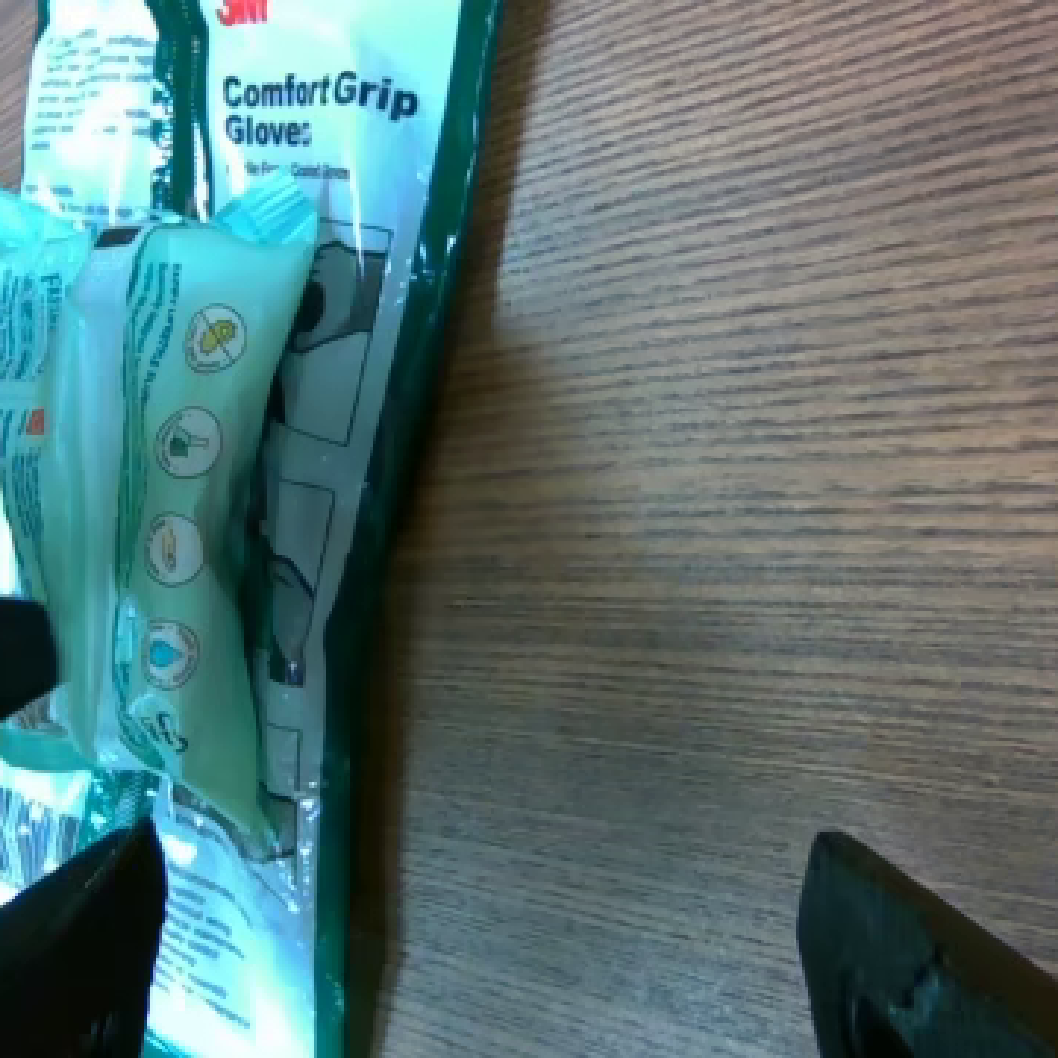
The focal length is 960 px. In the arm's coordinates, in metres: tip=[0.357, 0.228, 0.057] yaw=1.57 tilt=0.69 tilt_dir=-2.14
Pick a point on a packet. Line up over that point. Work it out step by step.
Packet: at (213, 98)
Spot straight below the gripper: (728, 722)
Gap right in the image ≈ -0.102 m
Gap up in the image ≈ 0.111 m
Image right, in the arm's axes = (cos(yaw), sin(yaw)) = (cos(1.57), sin(1.57)) = (0.001, 1.000)
Image up, in the arm's axes = (-sin(yaw), cos(yaw)) = (-1.000, 0.001)
Move = gap right · image right + gap up · image up = -0.102 · (0.001, 1.000) + 0.111 · (-1.000, 0.001) = (-0.111, -0.102) m
New position = tip + move = (0.357, 0.228) + (-0.111, -0.102) = (0.246, 0.126) m
Length of the move = √((-0.111)² + (-0.102)²) = 0.151 m
Lined up already (within 0.02 m)? 0.151 ≥ 0.02, so no
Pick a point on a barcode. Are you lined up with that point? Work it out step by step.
Barcode: at (24, 833)
Spot straight below the gripper: (728, 722)
Gap right in the image ≈ -0.176 m
Gap up in the image ≈ -0.056 m
Image right, in the arm's axes = (cos(yaw), sin(yaw)) = (cos(1.57), sin(1.57)) = (0.001, 1.000)
Image up, in the arm's axes = (-sin(yaw), cos(yaw)) = (-1.000, 0.001)
Move = gap right · image right + gap up · image up = -0.176 · (0.001, 1.000) + (-0.056) · (-1.000, 0.001) = (0.056, -0.176) m
New position = tip + move = (0.357, 0.228) + (0.056, -0.176) = (0.413, 0.052) m
Length of the move = √(0.056² + (-0.176)²) = 0.185 m
Lined up (within 0.02 m)? 0.185 ≥ 0.02, so no
